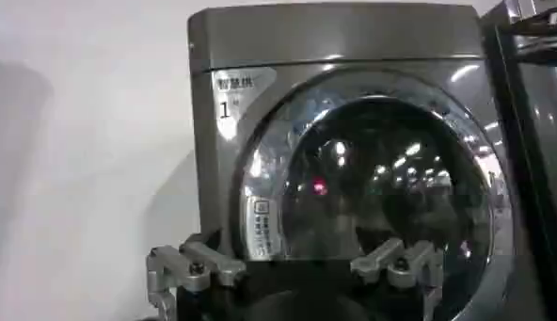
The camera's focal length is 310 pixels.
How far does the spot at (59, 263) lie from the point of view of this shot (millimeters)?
1290mm
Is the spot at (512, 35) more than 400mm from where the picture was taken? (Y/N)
Y
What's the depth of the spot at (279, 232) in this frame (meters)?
0.577m
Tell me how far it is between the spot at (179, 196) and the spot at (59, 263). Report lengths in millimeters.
553mm
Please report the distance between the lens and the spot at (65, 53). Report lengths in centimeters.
145.7cm
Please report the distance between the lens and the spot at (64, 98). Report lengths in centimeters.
142.0cm
